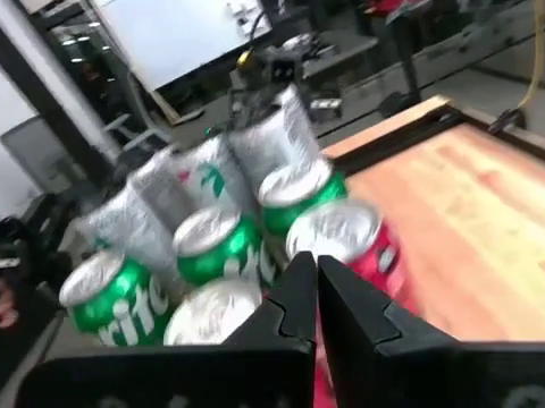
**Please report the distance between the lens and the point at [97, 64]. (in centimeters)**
~332.6 centimeters.

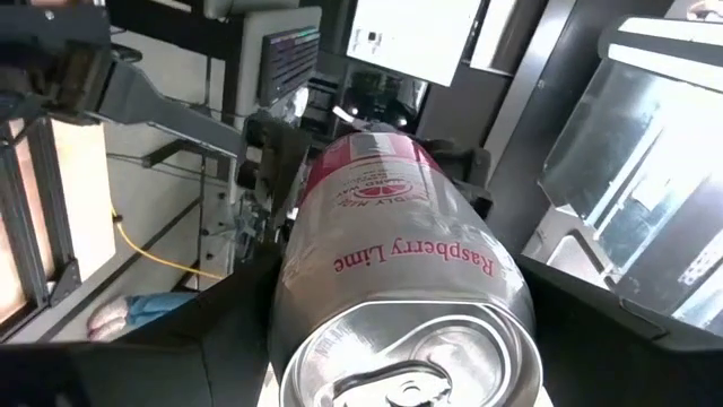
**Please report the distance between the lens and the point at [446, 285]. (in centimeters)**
~6.5 centimeters.

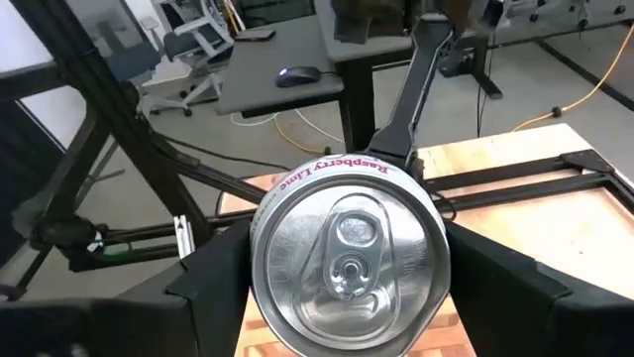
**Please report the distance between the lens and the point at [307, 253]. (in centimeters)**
~8.9 centimeters.

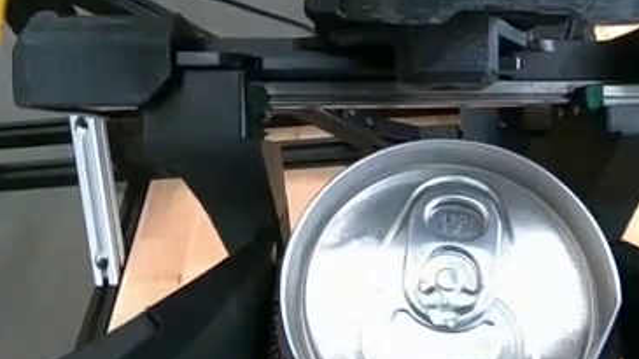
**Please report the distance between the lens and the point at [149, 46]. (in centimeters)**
~12.7 centimeters.

